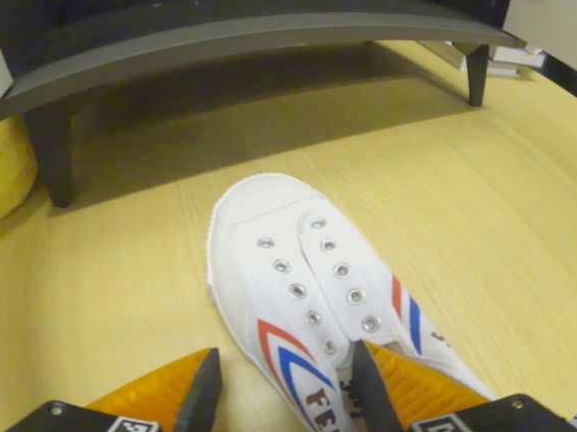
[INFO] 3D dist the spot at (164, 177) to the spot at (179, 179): 1.3 centimeters
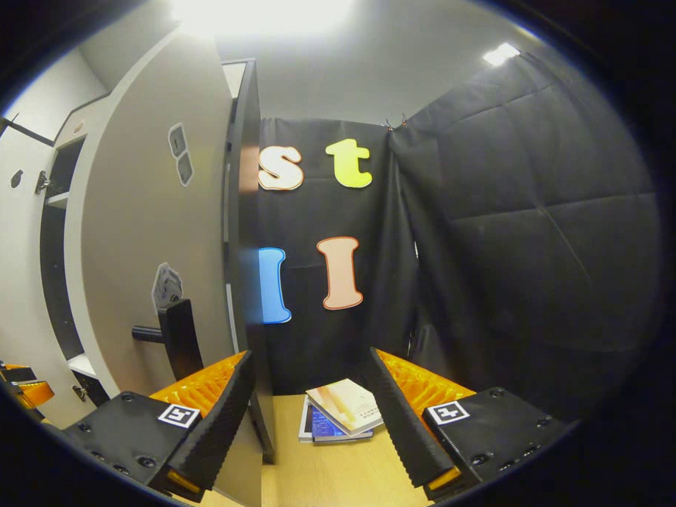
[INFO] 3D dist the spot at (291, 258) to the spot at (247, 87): 59.6 centimeters
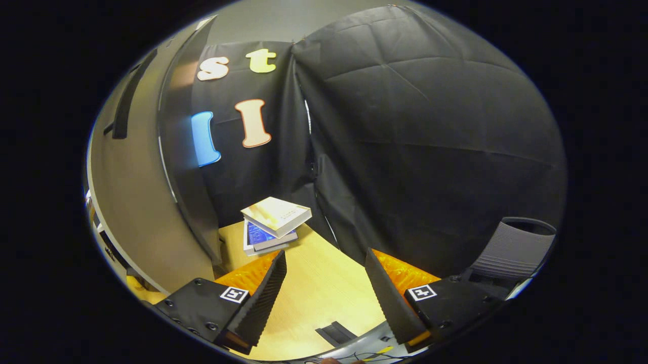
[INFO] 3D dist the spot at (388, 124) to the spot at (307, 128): 45.8 centimeters
